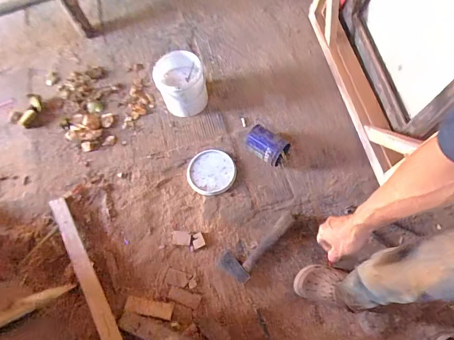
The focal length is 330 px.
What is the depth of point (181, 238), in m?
1.198
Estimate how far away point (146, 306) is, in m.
1.102
